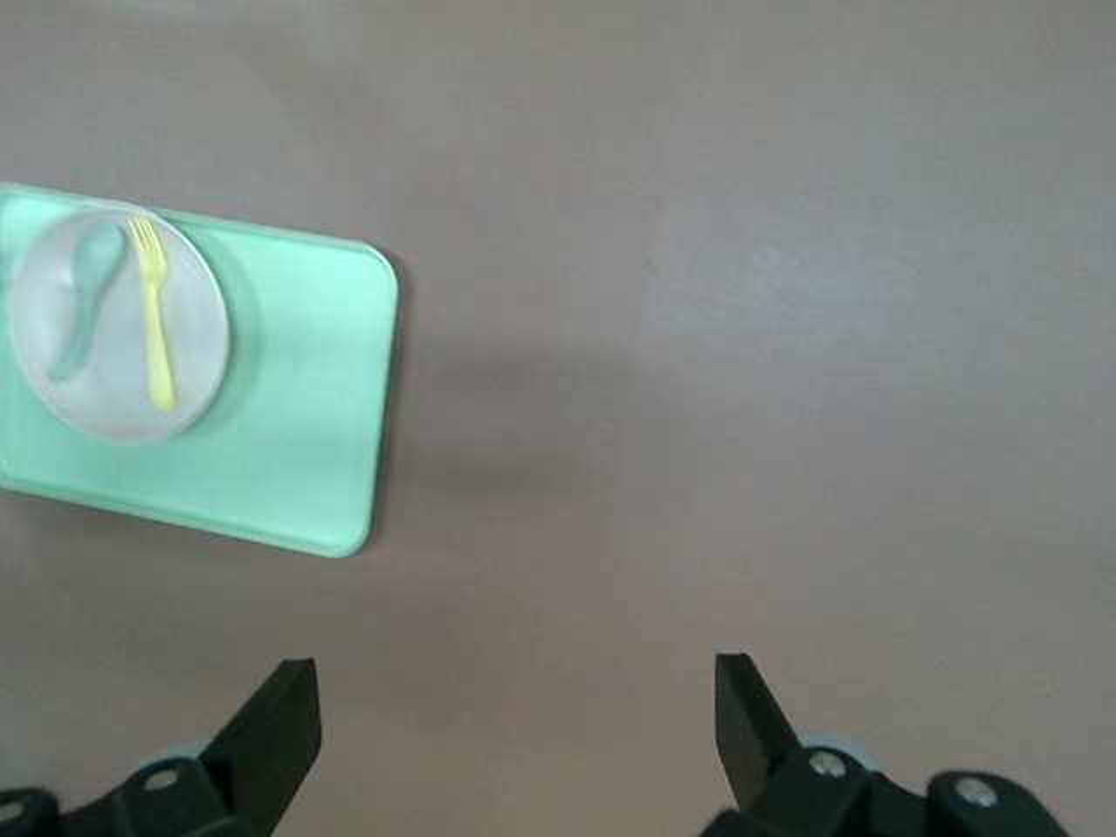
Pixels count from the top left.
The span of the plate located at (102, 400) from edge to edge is 18.8 centimeters.
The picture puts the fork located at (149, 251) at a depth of 55.9 centimeters.
